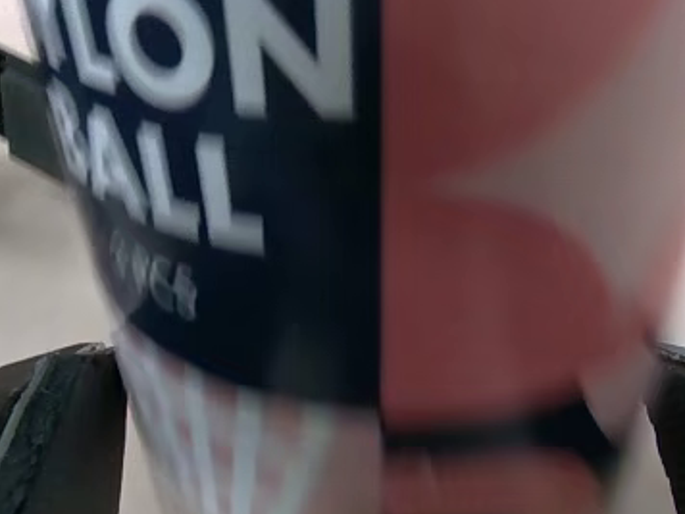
Along the camera's viewing axis, pixel (139, 337) is 7 centimetres out.
Pixel (226, 507) has a depth from the camera of 7 centimetres.
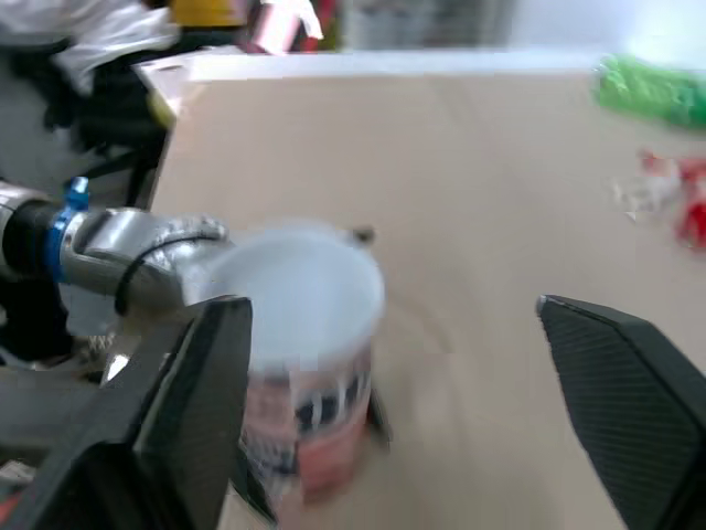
Along the camera's viewing axis, pixel (375, 446) is 25 centimetres out.
Pixel (656, 499) has a depth from the camera of 7 centimetres.
